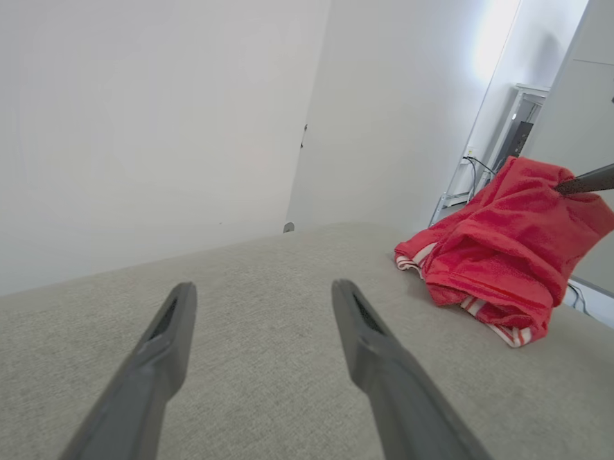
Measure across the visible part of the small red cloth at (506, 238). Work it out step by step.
Real span ≈ 18.1 cm
Edges: (461, 305), (556, 166)
Span in the image = √((556 - 461)² + (305 - 166)²) = 168 px
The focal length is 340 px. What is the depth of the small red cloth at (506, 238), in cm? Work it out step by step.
Depth = focal length × real span / span in the image = 340 × 18.1 / 168 = 36.6 cm
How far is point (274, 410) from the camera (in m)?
0.201
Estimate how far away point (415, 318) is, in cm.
31.4
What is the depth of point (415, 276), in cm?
39.5
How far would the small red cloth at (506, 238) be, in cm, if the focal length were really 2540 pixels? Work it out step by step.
Depth = focal length × real span / span in the image = 2540 × 18.1 / 168 = 273.7 cm
